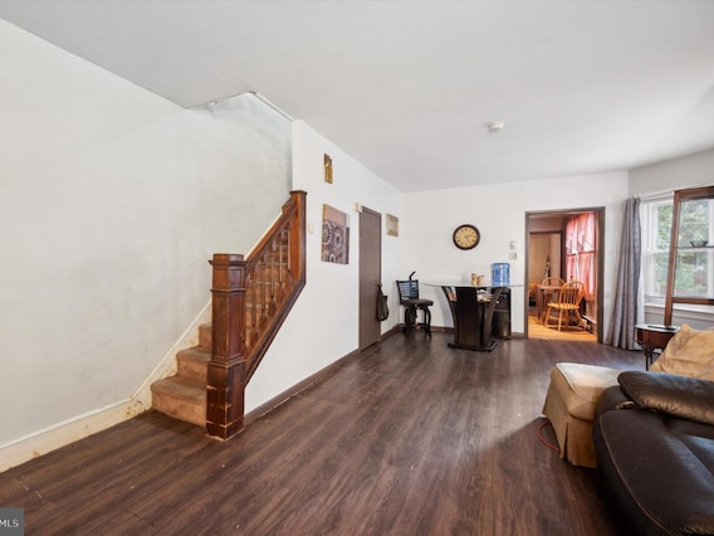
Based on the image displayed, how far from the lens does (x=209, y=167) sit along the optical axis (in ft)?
10.2

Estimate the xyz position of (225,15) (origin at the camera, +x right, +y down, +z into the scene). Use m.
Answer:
(-0.76, -1.44, 1.74)

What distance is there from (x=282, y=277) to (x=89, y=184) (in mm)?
1565

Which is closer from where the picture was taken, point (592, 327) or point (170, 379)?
point (170, 379)

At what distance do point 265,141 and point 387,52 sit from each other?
2.35m

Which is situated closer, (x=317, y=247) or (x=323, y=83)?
(x=323, y=83)

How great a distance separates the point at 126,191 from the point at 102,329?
106 centimetres

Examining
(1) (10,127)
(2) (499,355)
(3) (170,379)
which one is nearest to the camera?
(1) (10,127)

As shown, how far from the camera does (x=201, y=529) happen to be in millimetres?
1410

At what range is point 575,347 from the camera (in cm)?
488

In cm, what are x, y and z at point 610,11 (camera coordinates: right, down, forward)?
(141, -143, 184)

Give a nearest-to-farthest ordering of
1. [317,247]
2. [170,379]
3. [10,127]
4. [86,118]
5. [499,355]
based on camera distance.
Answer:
[10,127] < [86,118] < [170,379] < [317,247] < [499,355]

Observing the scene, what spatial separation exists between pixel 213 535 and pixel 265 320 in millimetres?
1470

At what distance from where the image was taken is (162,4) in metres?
1.64

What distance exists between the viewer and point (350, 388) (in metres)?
3.15

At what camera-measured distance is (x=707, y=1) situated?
180 centimetres

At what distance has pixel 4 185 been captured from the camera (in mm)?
1713

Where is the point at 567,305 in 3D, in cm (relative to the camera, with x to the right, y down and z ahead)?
(398, 70, 620)

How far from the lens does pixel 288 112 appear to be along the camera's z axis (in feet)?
9.68

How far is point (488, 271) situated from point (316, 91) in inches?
173

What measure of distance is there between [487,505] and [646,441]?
773mm

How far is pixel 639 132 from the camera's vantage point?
11.7ft

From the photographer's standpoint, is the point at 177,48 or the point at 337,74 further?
the point at 337,74
